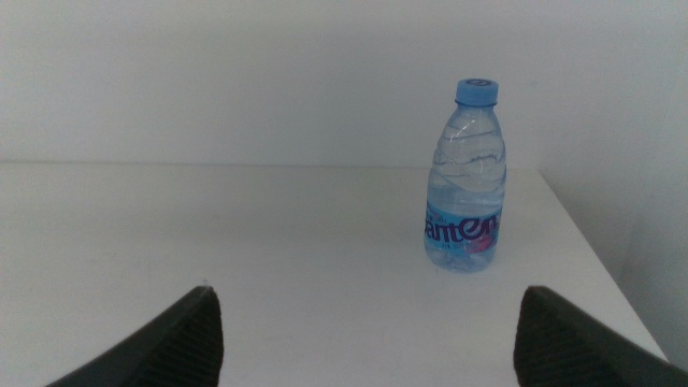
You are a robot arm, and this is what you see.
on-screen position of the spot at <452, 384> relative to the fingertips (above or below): Below
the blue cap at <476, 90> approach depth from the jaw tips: 11.2 in
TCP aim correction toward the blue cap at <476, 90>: 3.8 in right; 0.6 in up
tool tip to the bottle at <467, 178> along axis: 11.2 in
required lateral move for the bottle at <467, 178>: Right
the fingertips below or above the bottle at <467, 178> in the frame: Below
